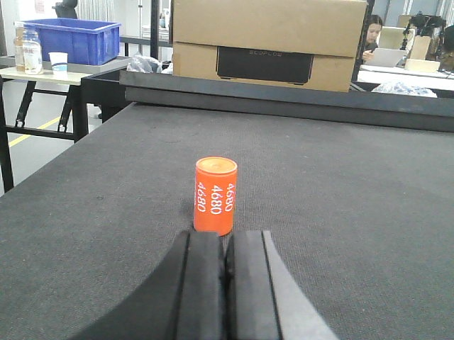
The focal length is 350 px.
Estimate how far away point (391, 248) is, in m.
0.405
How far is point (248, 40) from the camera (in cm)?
87.1
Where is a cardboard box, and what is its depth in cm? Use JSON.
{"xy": [269, 42], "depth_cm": 87.3}
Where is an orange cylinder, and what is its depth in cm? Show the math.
Location: (214, 195)
Opposite edges: (194, 195), (235, 197)
Size in pixels = sqrt((235 - 194)^2 + (197 - 195)^2) = 41 px
True size ≈ 4.5 cm
Distance from the camera = focal length * true size / size in pixels = 350 * 4.5 / 41 = 38.4 cm
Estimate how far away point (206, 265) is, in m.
0.090
